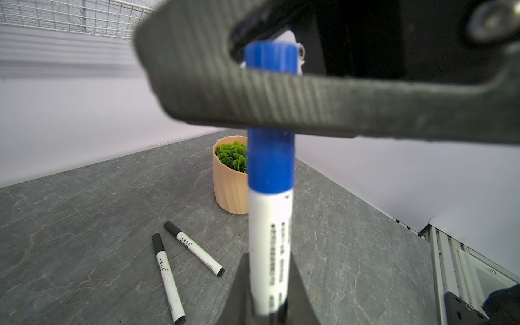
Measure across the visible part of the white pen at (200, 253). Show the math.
Physical size ≈ 13.6 cm
Endpoints: (166, 221), (223, 274)
Apparent size = √((223 − 166)² + (274 − 221)²) = 78 px
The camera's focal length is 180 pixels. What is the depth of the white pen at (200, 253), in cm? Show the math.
Distance = focal length × physical size ÷ apparent size = 180 × 13.6 ÷ 78 = 31.4 cm
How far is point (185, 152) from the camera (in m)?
0.535
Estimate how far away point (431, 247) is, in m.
0.482
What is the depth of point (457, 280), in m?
0.412
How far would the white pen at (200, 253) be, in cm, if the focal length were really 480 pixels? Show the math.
Distance = focal length × physical size ÷ apparent size = 480 × 13.6 ÷ 78 = 83.7 cm
